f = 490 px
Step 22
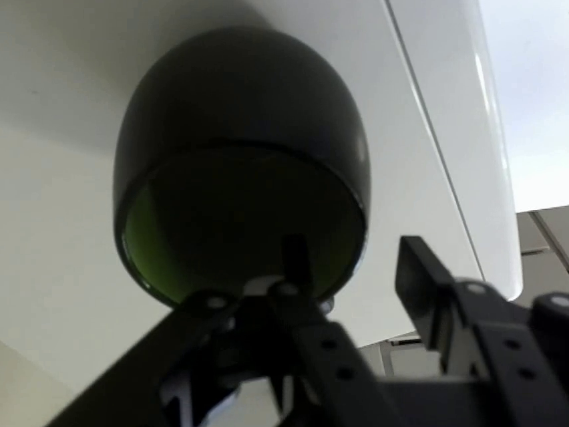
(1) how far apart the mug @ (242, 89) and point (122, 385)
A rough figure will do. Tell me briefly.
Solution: Estimated: 10 cm.
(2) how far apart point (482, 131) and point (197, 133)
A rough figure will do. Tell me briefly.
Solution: Approximately 19 cm.
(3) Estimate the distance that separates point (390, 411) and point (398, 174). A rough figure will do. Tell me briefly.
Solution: Approximately 23 cm.
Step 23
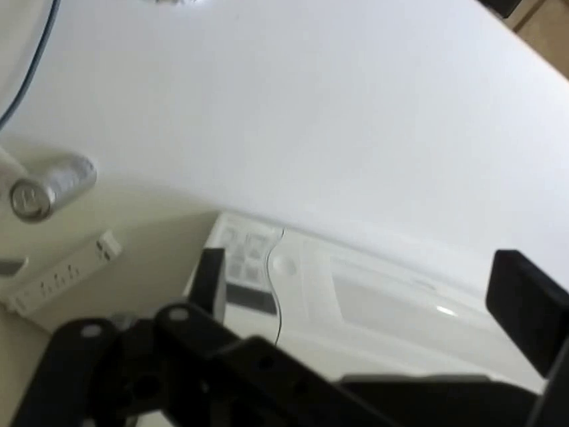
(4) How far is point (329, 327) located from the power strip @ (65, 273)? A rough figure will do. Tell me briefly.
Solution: About 46 cm.
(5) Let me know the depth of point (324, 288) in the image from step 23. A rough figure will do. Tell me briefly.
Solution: Looks like 63 cm.
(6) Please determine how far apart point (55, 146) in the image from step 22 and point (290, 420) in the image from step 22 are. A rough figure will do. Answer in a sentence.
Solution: The distance is about 23 cm.
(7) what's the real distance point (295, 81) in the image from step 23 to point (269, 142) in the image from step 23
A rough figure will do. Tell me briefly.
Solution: Approximately 9 cm.
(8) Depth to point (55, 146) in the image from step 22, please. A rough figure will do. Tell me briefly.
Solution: 26 cm.
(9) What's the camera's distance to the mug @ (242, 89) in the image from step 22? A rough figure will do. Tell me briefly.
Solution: 16 cm or so.
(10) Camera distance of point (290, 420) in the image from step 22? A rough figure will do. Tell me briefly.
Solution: Roughly 9 cm.
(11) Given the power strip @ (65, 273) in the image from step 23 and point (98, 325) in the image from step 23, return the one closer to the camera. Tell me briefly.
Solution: Closer: point (98, 325) in the image from step 23
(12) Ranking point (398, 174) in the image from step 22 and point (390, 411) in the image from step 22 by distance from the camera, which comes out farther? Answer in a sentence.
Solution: Point (398, 174) in the image from step 22 is further.
